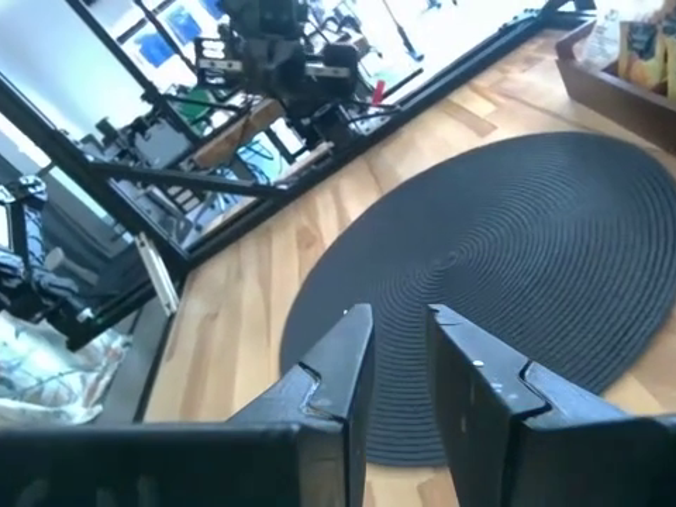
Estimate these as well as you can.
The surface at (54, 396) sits 266.0 cm from the camera.
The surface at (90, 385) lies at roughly 289.4 cm from the camera.
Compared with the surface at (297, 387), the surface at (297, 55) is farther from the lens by 45.7 cm.
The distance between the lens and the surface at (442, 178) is 53.7 cm.
